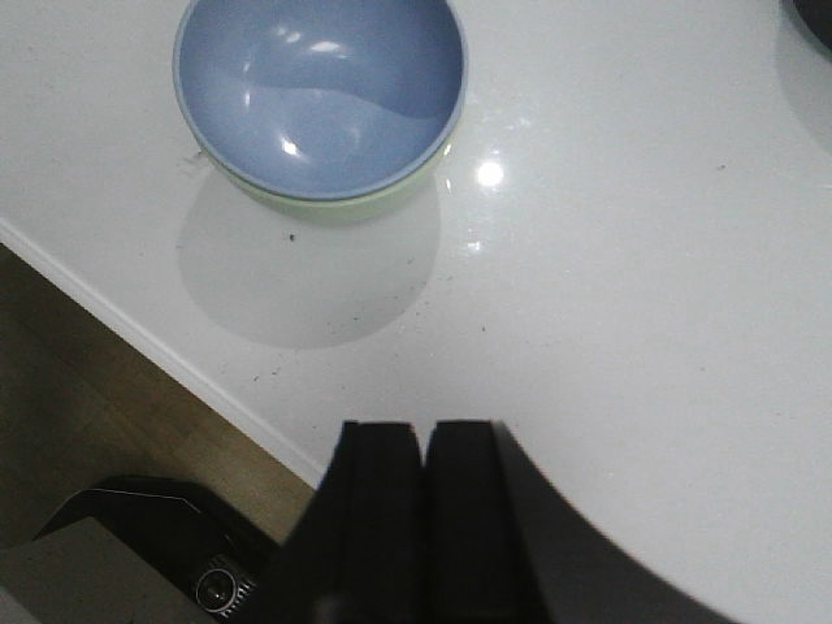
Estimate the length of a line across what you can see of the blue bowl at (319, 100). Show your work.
True size: about 13.0 cm
Edges: (178, 100), (462, 100)
Size in pixels = 462 - 178 = 284 px
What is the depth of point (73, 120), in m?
0.37
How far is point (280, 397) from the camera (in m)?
0.32
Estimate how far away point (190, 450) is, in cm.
102.5
